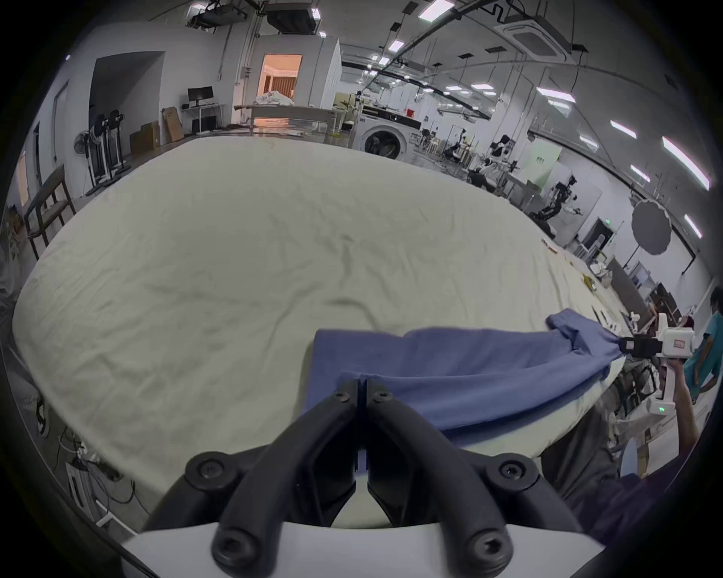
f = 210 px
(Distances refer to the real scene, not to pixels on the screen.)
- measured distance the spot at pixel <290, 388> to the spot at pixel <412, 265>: 0.248 m
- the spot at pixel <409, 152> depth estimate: 1.825 m
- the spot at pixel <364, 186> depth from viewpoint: 0.520 m
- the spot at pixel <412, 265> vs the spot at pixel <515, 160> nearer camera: the spot at pixel <412, 265>
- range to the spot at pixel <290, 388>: 0.163 m
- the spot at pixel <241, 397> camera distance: 0.144 m
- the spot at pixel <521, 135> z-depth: 4.450 m
